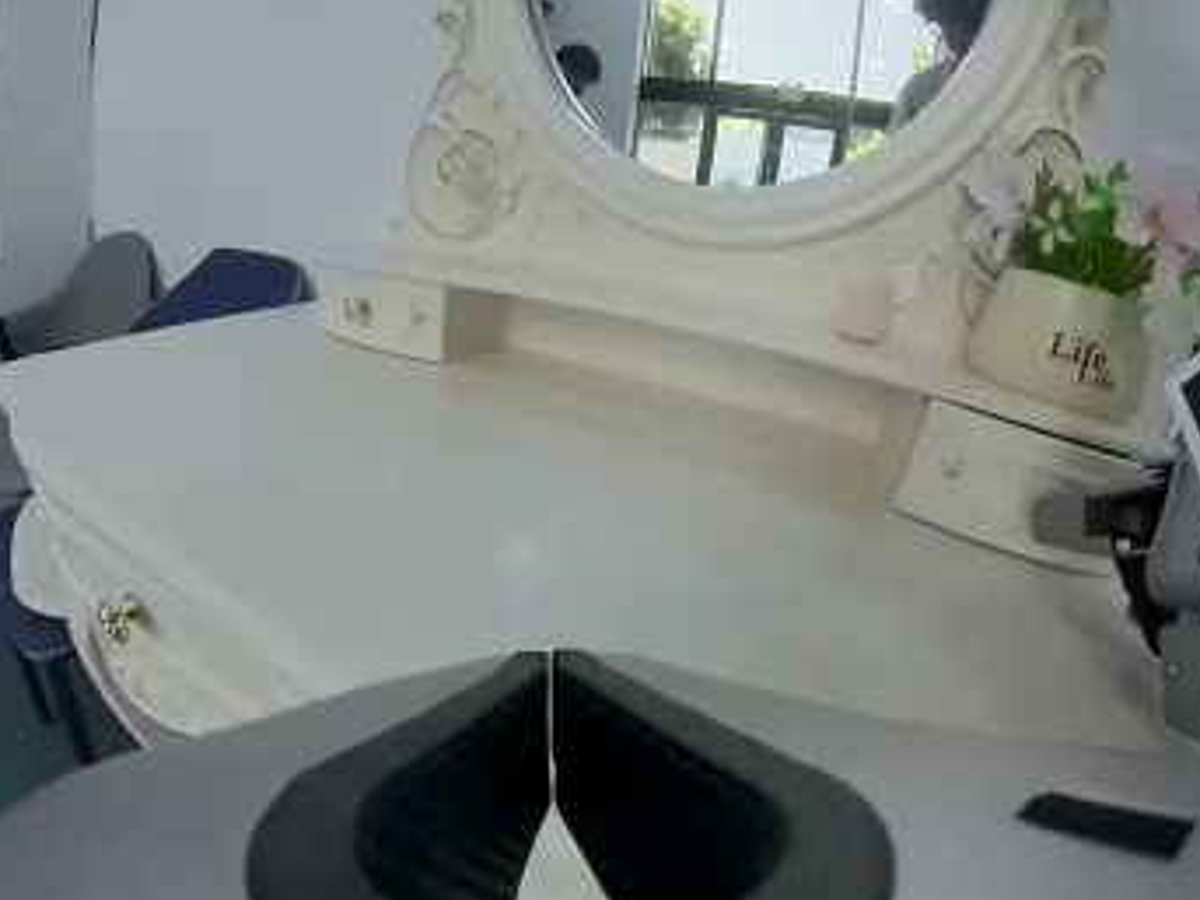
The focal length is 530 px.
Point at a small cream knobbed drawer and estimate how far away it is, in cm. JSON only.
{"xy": [414, 320], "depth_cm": 47.1}
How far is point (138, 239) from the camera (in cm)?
95.7
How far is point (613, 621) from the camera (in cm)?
20.7
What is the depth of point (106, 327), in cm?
94.7
